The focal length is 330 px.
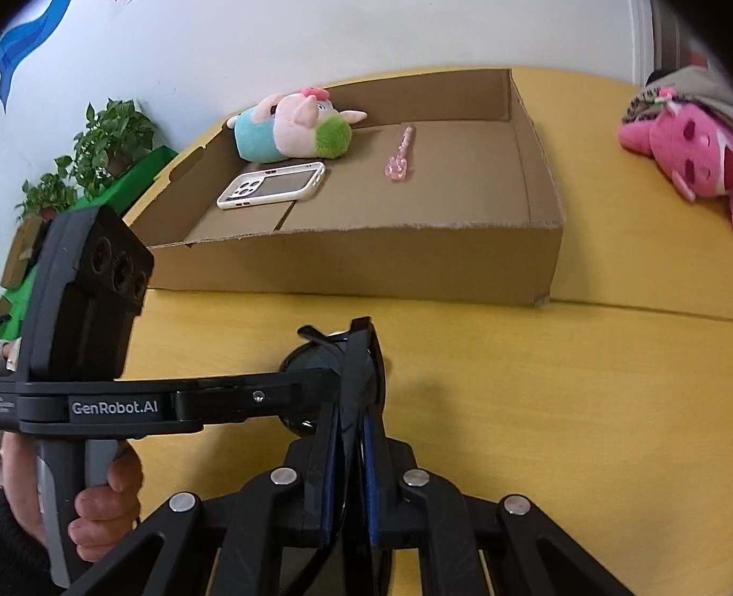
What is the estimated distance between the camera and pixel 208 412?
4.04 inches

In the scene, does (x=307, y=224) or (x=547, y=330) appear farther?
(x=307, y=224)

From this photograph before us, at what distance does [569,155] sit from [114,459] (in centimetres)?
50.9

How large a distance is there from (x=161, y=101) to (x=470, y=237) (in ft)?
4.35

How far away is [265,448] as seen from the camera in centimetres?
20.1

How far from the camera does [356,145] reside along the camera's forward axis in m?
0.44

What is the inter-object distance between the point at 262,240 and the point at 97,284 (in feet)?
0.39

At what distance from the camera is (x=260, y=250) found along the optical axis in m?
0.23

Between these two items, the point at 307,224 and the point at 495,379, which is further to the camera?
the point at 307,224

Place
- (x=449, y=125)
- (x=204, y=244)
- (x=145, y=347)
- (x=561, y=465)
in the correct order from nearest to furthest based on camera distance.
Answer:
1. (x=561, y=465)
2. (x=204, y=244)
3. (x=145, y=347)
4. (x=449, y=125)

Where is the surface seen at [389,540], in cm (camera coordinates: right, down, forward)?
(0.6, 5.7, 6.2)

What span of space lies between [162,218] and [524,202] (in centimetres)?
43.6

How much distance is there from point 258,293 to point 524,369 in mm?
238

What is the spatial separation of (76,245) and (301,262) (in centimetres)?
15.6

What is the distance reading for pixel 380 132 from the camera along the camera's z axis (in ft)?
1.48

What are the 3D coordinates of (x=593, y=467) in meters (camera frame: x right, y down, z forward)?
(0.137, 0.096, 0.141)

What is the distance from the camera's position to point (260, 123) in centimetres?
39.3

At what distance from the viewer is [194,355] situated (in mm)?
274

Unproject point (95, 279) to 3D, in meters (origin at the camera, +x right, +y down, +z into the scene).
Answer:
(-0.124, -0.011, 0.113)

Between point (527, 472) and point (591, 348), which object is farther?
point (591, 348)

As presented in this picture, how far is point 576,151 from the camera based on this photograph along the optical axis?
335 mm

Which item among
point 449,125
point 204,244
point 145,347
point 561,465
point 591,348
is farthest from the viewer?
point 449,125

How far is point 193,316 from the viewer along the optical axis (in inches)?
12.14
